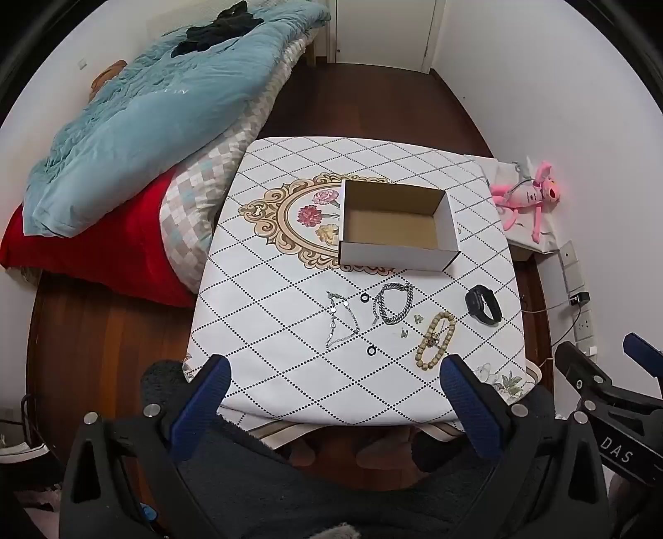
Quick one: depth of the rumpled light-blue quilt at (157,111) (m)? Just the number.

0.344

Would you say pixel (371,290) or pixel (258,388) is farther from the camera?

pixel (371,290)

How far away does pixel (174,105) sit from the point where this was shot (m)? Just the number.

0.364

Which has the larger distance to the camera, pixel (378,123) or pixel (123,272)?

pixel (378,123)

